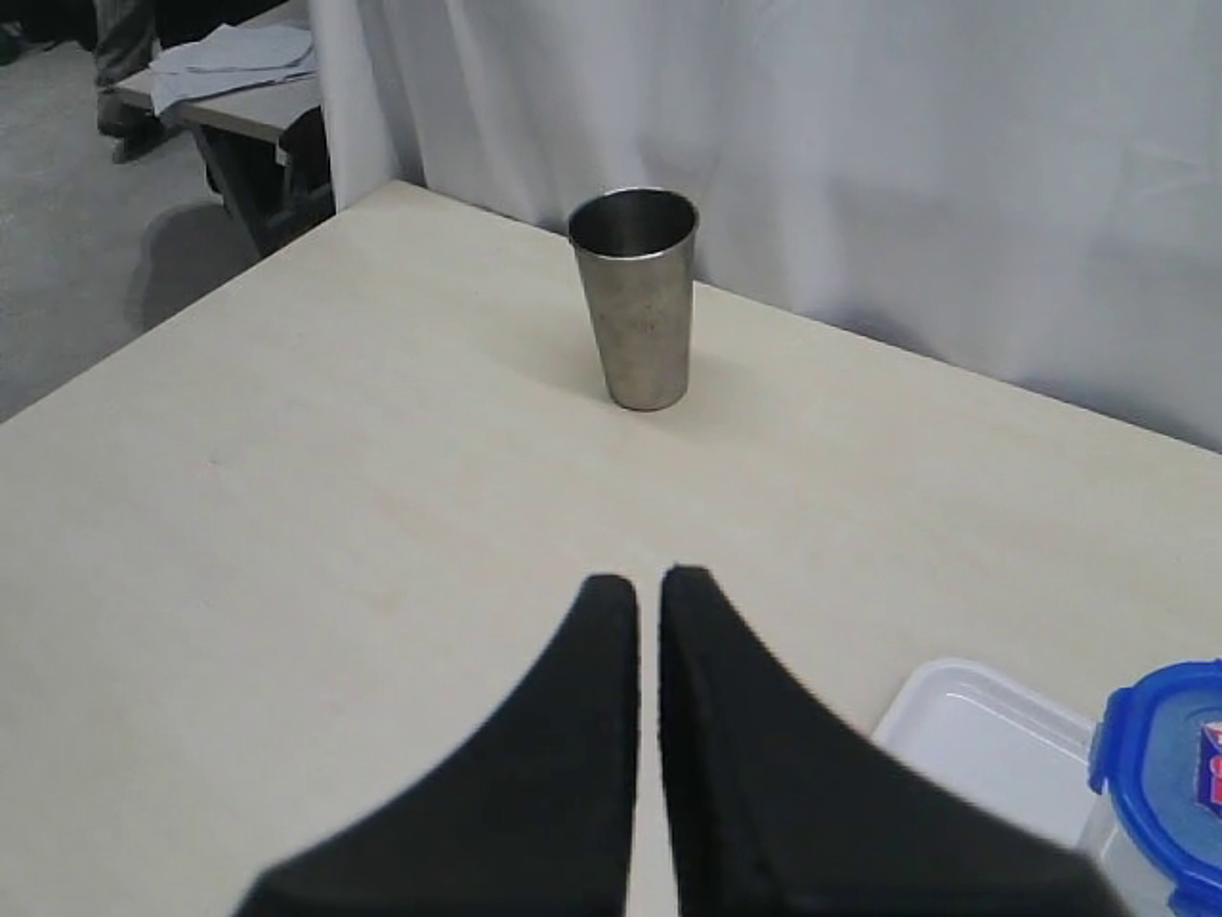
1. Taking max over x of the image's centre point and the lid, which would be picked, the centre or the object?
the object
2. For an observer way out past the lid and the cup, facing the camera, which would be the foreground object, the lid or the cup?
the cup
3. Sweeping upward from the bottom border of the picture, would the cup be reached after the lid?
yes
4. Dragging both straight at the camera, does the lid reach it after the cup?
no
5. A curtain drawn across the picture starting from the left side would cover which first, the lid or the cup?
the cup
